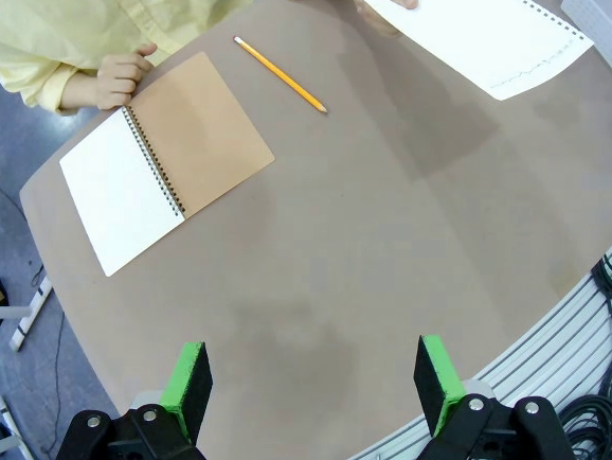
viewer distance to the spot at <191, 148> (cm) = 48.5
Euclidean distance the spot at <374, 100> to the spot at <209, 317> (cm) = 34.5
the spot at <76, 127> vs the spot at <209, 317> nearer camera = spot at <209, 317>
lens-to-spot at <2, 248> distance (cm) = 147.1
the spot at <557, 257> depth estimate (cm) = 42.0
